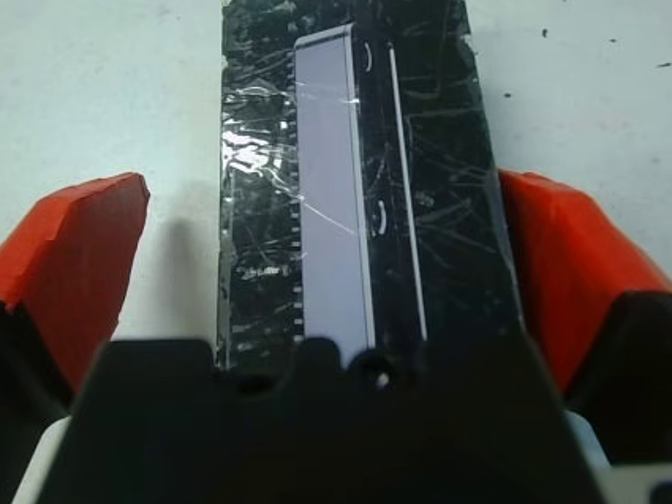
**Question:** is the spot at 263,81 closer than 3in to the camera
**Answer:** no

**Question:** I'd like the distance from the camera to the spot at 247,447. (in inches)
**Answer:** 1.9in

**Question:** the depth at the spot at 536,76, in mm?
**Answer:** 126mm

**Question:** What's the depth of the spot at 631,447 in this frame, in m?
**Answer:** 0.075m

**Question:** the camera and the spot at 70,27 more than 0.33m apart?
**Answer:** no

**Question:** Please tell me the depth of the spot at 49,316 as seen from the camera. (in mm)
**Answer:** 78mm

